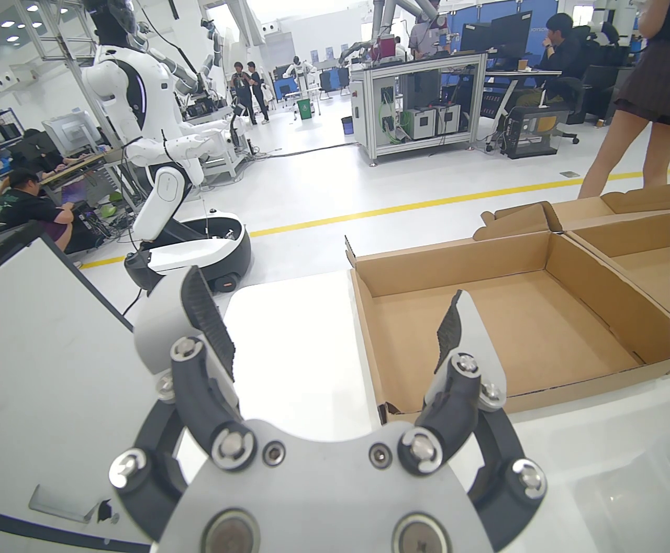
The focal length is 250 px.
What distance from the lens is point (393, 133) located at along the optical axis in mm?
2745

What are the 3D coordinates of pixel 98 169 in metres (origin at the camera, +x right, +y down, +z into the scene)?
(-2.731, -1.325, 2.825)

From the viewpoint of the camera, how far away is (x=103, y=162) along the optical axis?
2.87 m

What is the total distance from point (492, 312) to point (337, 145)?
384.0 centimetres

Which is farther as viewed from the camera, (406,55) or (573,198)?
(406,55)

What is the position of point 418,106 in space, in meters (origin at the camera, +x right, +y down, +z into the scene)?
(1.062, -2.004, 2.803)

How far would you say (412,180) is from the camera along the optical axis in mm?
2378

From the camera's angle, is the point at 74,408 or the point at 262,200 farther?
the point at 262,200

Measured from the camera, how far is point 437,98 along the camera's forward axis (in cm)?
292.4

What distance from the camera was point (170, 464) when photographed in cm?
6.8

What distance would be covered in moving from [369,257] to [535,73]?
314.7cm

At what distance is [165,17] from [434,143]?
4.93 metres

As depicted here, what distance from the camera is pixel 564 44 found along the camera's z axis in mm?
2012

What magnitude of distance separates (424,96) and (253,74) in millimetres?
3341

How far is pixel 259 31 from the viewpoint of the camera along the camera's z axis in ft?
13.79

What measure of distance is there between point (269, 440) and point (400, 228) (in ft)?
6.23

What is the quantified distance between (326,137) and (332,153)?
36.30 inches

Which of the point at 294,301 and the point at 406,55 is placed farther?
the point at 406,55

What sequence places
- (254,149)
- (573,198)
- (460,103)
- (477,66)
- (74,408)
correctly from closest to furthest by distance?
(74,408), (573,198), (477,66), (460,103), (254,149)

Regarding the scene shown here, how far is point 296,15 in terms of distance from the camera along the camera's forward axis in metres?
4.39

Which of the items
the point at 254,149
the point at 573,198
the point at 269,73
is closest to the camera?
the point at 573,198

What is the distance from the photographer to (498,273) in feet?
1.30

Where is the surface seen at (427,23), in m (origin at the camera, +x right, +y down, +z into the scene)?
(1.069, -2.712, 2.448)
